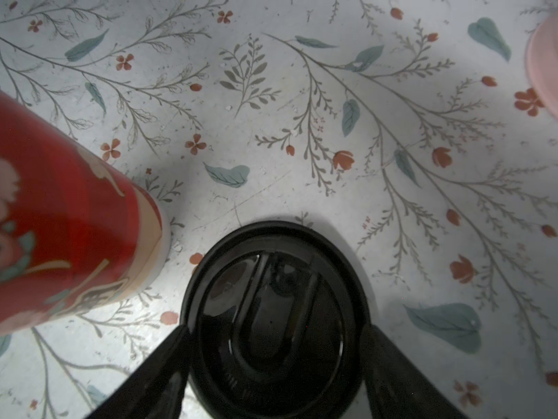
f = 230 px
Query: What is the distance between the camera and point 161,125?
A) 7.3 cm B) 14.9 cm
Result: B
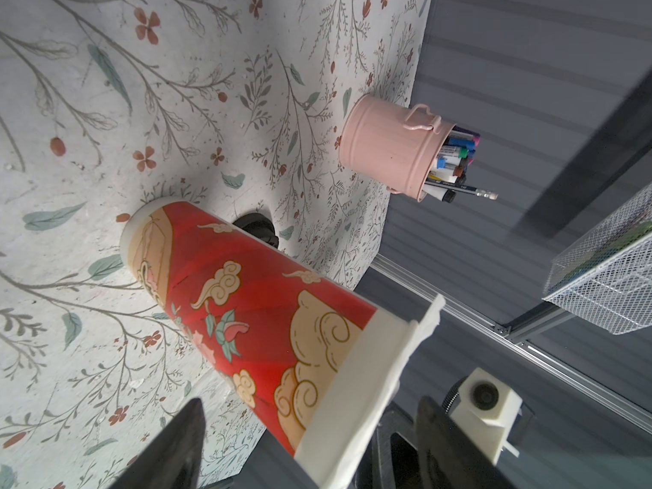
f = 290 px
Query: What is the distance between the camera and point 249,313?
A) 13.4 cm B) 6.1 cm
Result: A
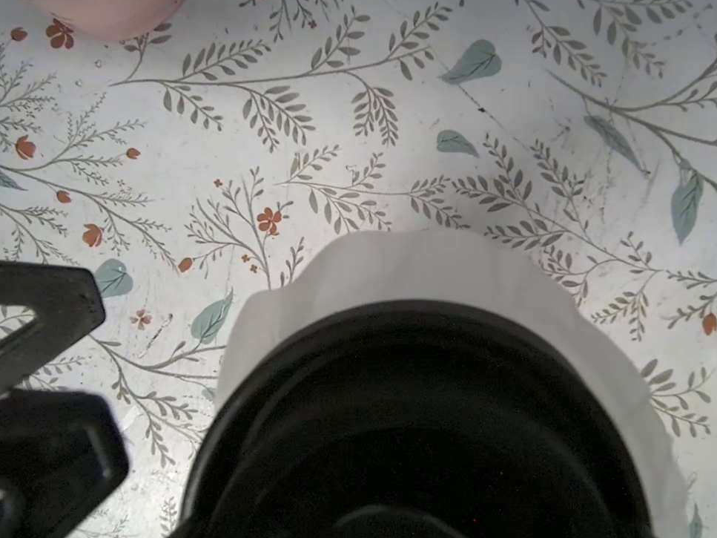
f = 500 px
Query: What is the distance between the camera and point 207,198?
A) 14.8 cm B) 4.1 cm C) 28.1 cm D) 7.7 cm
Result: C
